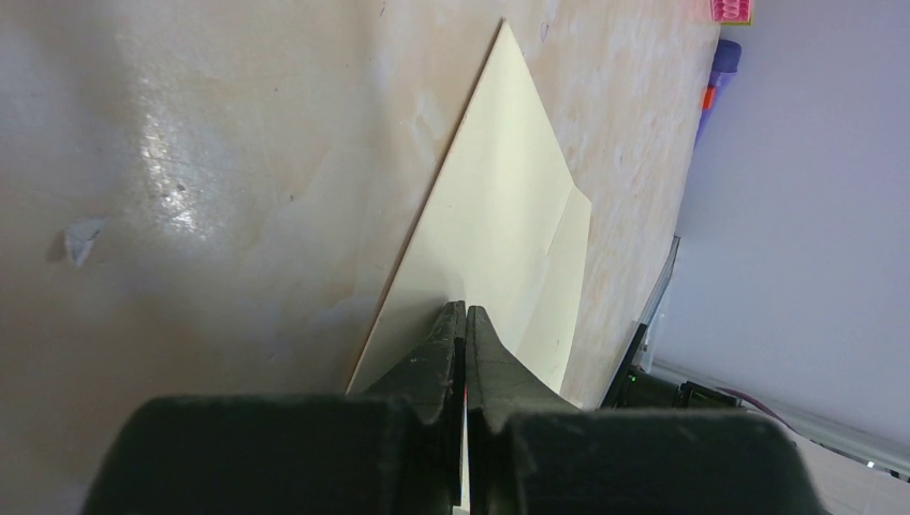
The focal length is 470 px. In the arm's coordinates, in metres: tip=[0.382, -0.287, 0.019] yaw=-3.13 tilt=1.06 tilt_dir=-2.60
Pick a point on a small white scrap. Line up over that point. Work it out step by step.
Small white scrap: pixel (81, 233)
Where the gripper would land: (447, 312)
Error right in the picture ≈ -0.088 m
Error up in the picture ≈ 0.056 m
Picture right, in the arm's axes = (cos(yaw), sin(yaw)) = (cos(-3.13), sin(-3.13)) = (-1.000, -0.012)
Picture up, in the arm's axes = (-sin(yaw), cos(yaw)) = (0.012, -1.000)
Move = error right × picture right + error up × picture up = -0.088 × (-1.000, -0.012) + 0.056 × (0.012, -1.000) = (0.089, -0.055) m
New position = tip + move = (0.382, -0.287) + (0.089, -0.055) = (0.471, -0.342) m
Distance to move = √(0.089² + (-0.055)²) = 0.105 m
Lined up before moving (within 0.02 m)? 0.105 ≥ 0.02, so no
